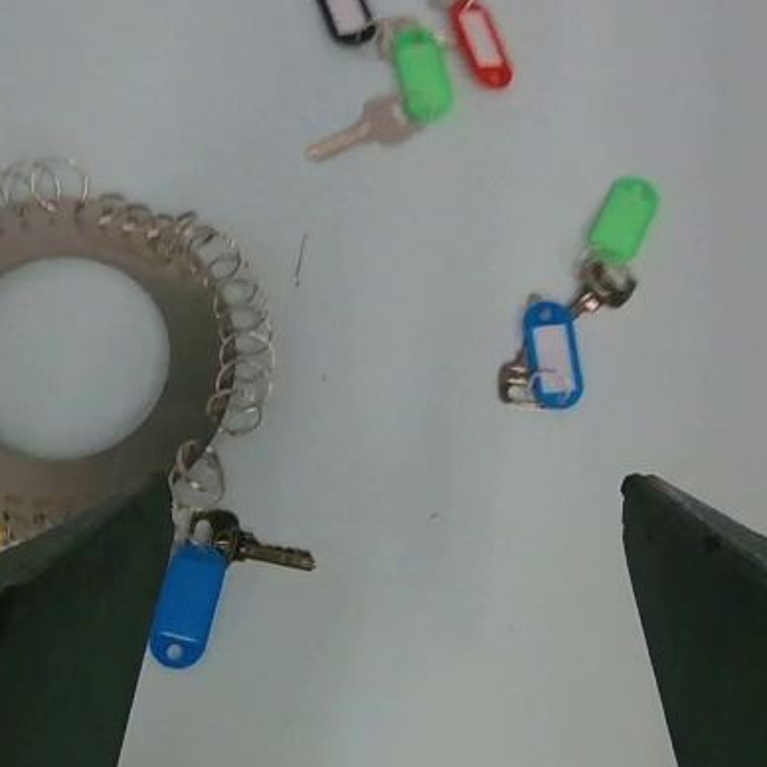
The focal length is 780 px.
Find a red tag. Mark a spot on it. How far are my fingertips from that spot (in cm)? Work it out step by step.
Where the fingertips would meet: at (392, 495), depth ≈ 14.9 cm
Red tag: at (481, 42), depth ≈ 36.3 cm
Forward = object depth - fingertip depth = 36.3 - 14.9 = 21.4 cm
Right of the fingertips ≈ 3.9 cm
Down from the fingertips ≈ -18.8 cm
Straight-line distance = √(forward² + right² + down²) = √(21.4² + 3.9² + (-18.8)²) = 28.8 cm
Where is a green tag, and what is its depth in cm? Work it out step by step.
Location: (629, 208)
Edge pixels: (601, 209), (645, 231)
Apparent size = √((645 - 601)² + (231 - 209)²) = 49 px
True size ≈ 2.3 cm
Depth = focal length × true size / apparent size = 780 × 2.3 / 49 = 36.6 cm
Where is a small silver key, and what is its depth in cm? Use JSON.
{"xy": [384, 121], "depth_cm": 35.3}
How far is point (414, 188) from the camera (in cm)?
35.1
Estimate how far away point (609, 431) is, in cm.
34.0
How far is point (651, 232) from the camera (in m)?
0.361
